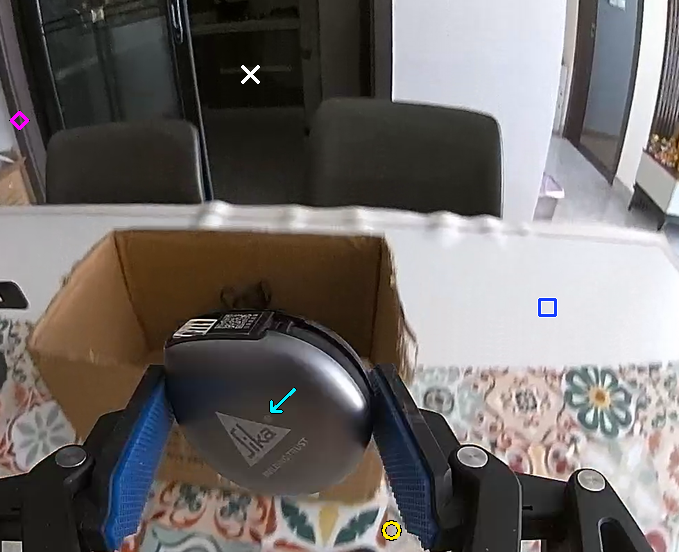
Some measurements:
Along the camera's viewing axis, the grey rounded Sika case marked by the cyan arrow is 91 mm out.
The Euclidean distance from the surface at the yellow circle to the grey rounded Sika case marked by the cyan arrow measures 266 mm.
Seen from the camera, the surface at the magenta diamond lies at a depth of 1379 mm.
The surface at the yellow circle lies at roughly 290 mm from the camera.
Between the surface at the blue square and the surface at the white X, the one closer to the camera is the surface at the blue square.
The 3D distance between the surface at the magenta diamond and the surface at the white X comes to 2075 mm.
